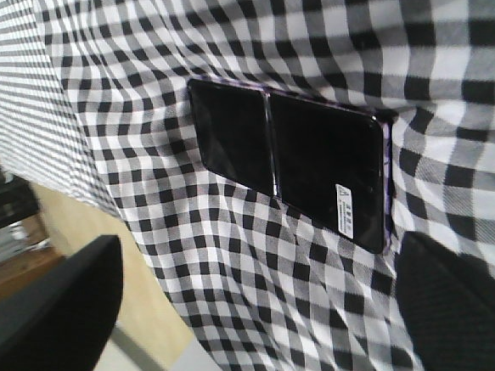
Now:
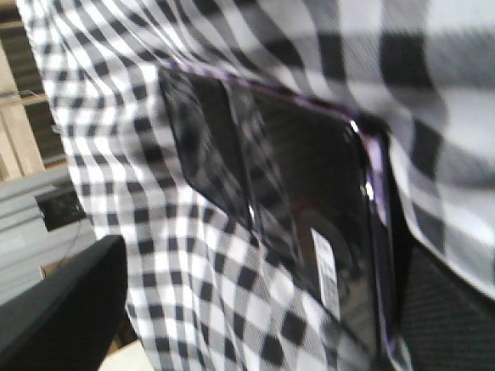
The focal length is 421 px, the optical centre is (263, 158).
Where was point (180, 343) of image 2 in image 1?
[206, 292]
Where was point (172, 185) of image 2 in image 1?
[192, 171]
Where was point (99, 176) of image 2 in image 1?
[127, 166]
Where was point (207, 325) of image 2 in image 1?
[239, 268]
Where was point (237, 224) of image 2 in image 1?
[258, 193]
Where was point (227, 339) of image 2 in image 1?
[257, 275]
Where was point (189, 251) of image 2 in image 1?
[212, 220]
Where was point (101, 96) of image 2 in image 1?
[130, 101]
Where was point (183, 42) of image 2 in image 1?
[245, 67]
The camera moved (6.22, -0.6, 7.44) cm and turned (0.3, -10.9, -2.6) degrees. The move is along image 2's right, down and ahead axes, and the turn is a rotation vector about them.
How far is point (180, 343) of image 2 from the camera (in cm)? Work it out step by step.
Same point in image 1: (206, 292)
Lens distortion: small
Without the rotation = (206, 292) rotated by (-0.3, 10.9, 2.6) degrees = (280, 292)
Disparity in x = 280 - 180 = 100 px
Pixels from centre = 280 - 263 = 17 px
Depth = (focal length * move right - pixels from centre * move ahead) / disparity = (421 * 6.22 - 17 * 7.44) / 100 = (2618.62 - 126.48) / 100 = 2492.14 / 100 = 24.9 cm
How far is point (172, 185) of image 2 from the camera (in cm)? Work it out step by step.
Same point in image 1: (192, 171)
Lens distortion: small
Without the rotation = (192, 171) rotated by (-0.3, 10.9, 2.6) degrees = (272, 172)
Disparity in x = 272 - 172 = 100 px
Pixels from centre = 272 - 263 = 9 px
Depth = (focal length * move right - pixels from centre * move ahead) / disparity = (421 * 6.22 - 9 * 7.44) / 100 = (2618.62 - 66.96) / 100 = 2551.66 / 100 = 25.5 cm
